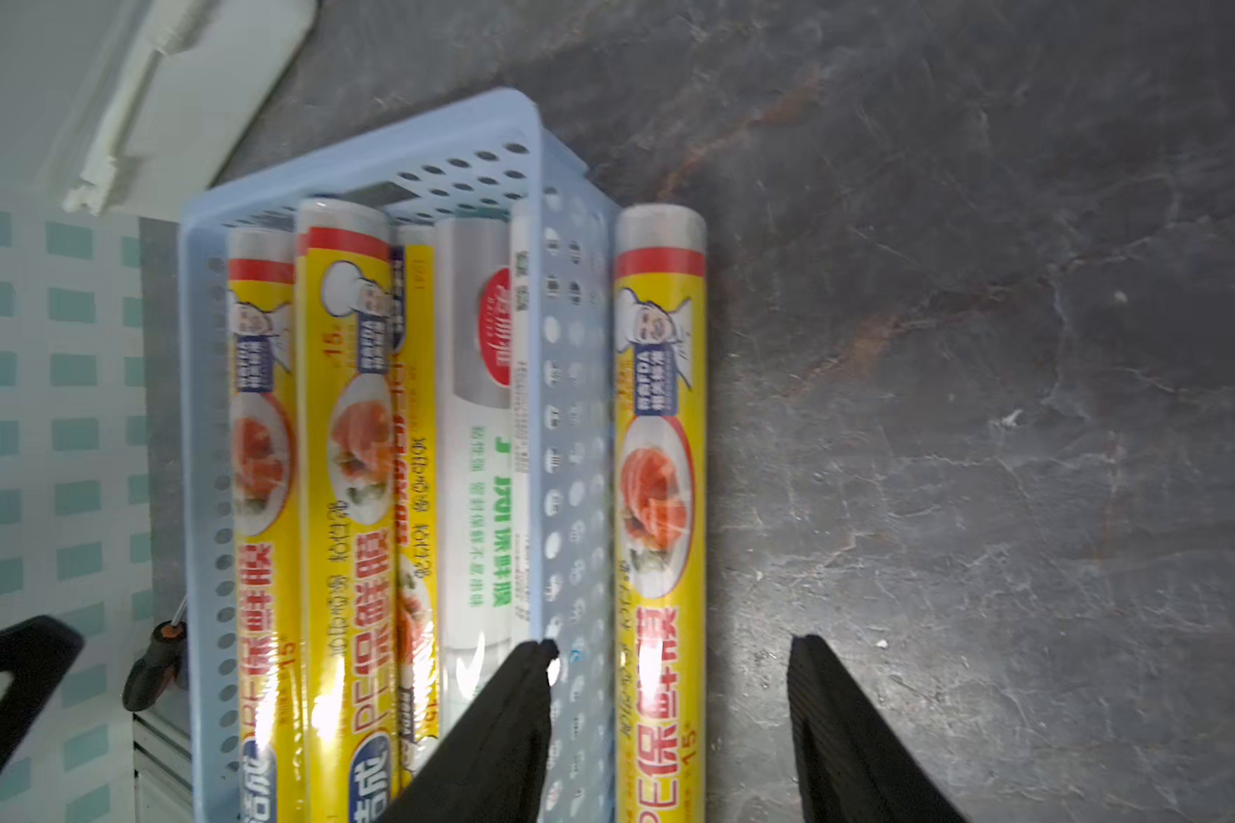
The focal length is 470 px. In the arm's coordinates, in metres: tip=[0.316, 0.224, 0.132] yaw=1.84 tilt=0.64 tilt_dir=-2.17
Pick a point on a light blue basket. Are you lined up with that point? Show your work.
Light blue basket: pixel (471, 156)
Going straight down, the gripper lands at: (789, 538)
Gap right in the image ≈ -0.110 m
Gap up in the image ≈ 0.144 m
Image right, in the arm's axes = (cos(yaw), sin(yaw)) = (cos(1.84), sin(1.84)) = (-0.266, 0.964)
Image up, in the arm's axes = (-sin(yaw), cos(yaw)) = (-0.964, -0.266)
Move = gap right * image right + gap up * image up = -0.110 * (-0.266, 0.964) + 0.144 * (-0.964, -0.266) = (-0.110, -0.144) m
Goal = tip + move = (0.316, 0.224) + (-0.110, -0.144) = (0.206, 0.080) m
Distance to move = sqrt((-0.110)^2 + (-0.144)^2) = 0.181 m
Lined up (within 0.02 m)? 0.181 >= 0.02, so no
